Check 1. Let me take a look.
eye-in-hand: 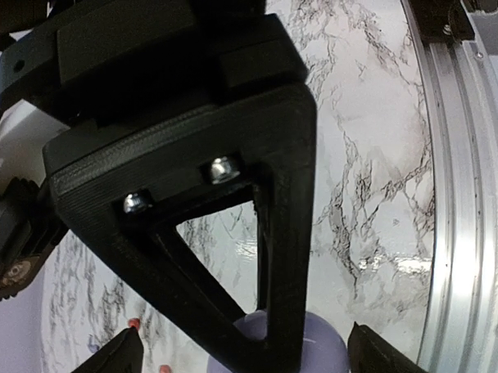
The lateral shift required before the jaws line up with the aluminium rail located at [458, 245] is 18 centimeters to the right.
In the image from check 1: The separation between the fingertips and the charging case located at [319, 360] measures 3 centimeters.
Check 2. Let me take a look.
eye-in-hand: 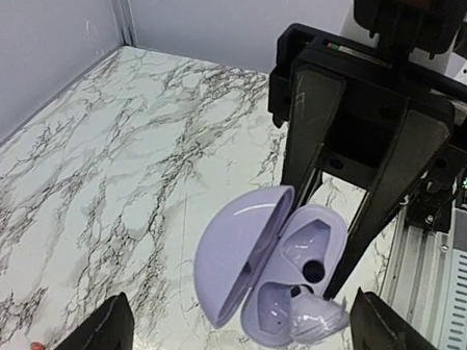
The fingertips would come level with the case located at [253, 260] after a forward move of 1 centimeter.
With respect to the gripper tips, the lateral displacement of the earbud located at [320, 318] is 2 centimeters to the right.
